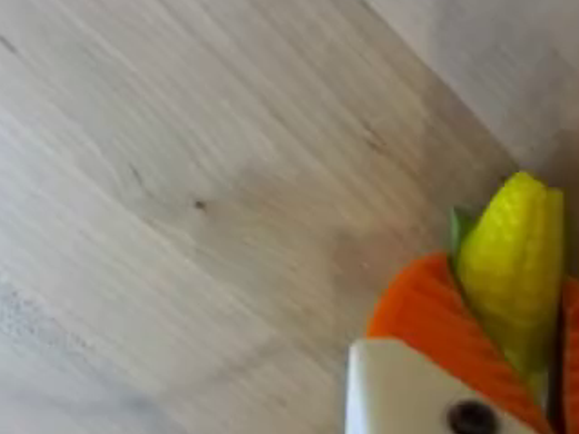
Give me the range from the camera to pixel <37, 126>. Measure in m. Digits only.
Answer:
0.198
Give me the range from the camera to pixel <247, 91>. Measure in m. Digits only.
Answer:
0.190
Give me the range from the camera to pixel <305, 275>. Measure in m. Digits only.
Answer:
0.207
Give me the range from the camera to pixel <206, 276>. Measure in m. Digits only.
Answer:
0.210
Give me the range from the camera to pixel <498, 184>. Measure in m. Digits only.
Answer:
0.192
